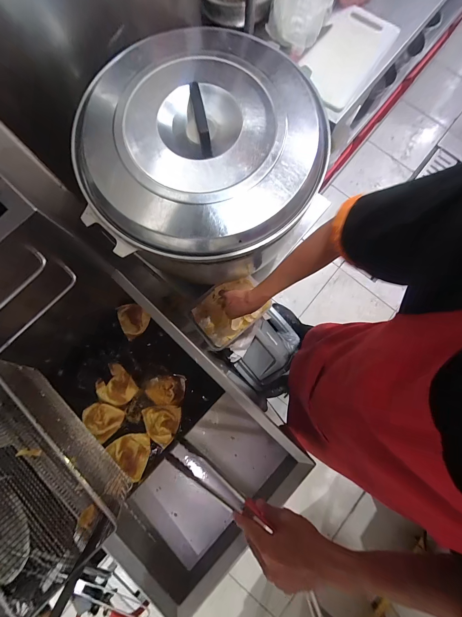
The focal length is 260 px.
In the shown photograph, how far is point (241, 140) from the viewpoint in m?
0.47

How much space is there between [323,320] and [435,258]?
1.25 meters

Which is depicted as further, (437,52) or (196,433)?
(437,52)

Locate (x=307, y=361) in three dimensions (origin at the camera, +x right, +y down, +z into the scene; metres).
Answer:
(0.178, 0.123, 0.596)

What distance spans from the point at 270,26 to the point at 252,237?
2.083 feet

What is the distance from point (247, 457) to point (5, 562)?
20.58 inches

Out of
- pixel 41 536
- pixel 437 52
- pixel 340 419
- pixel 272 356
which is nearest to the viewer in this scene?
pixel 340 419

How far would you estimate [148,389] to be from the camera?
0.69m

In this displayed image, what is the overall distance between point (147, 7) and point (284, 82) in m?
0.60

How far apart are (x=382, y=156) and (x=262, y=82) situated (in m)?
1.45

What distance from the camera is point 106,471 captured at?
1.522 ft

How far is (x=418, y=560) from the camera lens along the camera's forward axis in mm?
323

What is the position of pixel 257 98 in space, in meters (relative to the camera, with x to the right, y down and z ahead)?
(0.050, -0.392, 0.483)

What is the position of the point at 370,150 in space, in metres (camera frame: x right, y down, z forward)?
(0.834, -0.939, 1.541)

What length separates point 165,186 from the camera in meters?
0.47

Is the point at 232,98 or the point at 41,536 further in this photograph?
the point at 41,536

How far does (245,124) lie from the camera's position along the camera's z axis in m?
0.48

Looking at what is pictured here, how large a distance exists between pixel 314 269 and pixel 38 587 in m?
0.89

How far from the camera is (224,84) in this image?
481 millimetres

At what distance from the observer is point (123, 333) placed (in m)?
0.72

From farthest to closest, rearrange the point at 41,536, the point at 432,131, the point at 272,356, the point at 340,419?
the point at 432,131 > the point at 272,356 > the point at 41,536 > the point at 340,419

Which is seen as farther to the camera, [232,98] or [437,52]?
[437,52]

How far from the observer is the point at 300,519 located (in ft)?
1.18
